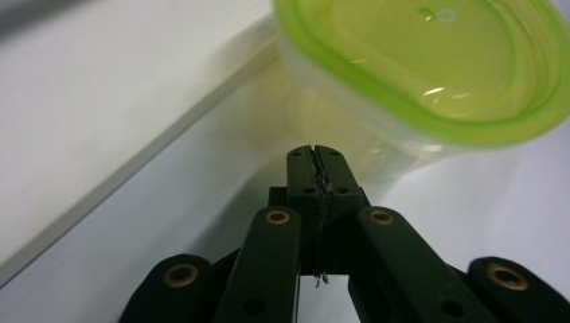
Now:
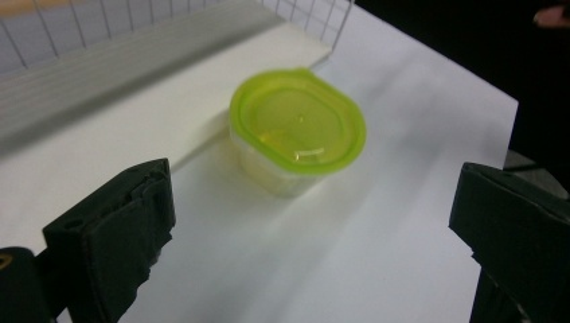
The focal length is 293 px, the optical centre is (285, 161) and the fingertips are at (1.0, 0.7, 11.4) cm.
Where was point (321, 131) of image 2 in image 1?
[470, 50]
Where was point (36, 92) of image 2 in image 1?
out of view
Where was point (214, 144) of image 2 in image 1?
[241, 86]
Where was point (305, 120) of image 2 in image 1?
[435, 20]
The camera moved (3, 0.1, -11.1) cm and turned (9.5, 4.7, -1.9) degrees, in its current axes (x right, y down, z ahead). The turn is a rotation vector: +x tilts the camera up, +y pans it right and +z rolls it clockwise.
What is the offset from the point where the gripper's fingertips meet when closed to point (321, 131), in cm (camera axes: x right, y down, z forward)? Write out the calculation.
Match in image 1: (470, 50)
Lens distortion: small
Without the rotation = (470, 50) rotated by (-9.5, -4.7, 1.9) degrees = (433, 112)
Parallax in x = 433 - 321 = 112 px
Pixels from centre = 433 - 285 = 148 px
Depth = (focal length × move right - pixels from centre × move ahead) / parallax = (293 × 3 - 148 × (-11.1)) / 112 = (879 - (-1642.8)) / 112 = 2521.8 / 112 = 22.5 cm
Right of the camera = (x - centre x) × depth / focal length = (321 - 285) × 22.5 / 293 = 2.8 cm
Down from the camera = (y - centre y) × depth / focal length = (131 - 161) × 22.5 / 293 = -2.3 cm
From the fingertips = (right, down, depth) - fingertips = (2.8, -2.3, 22.5) - (1.0, 0.7, 11.4) = (1.8, -3.0, 11.1) cm
Between the fingers? no
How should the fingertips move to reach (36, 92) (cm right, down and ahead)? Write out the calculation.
Match in image 1: out of view, so can't triangulate
Estimated depth ≈ 23.3 cm
Right of the camera ≈ -20.0 cm
Down from the camera ≈ -5.6 cm
From the fingertips = (right, down, depth) - fingertips = (-20.0, -5.6, 23.3) - (1.0, 0.7, 11.4) = (-21.0, -6.3, 11.9) cm
Between the fingers? no
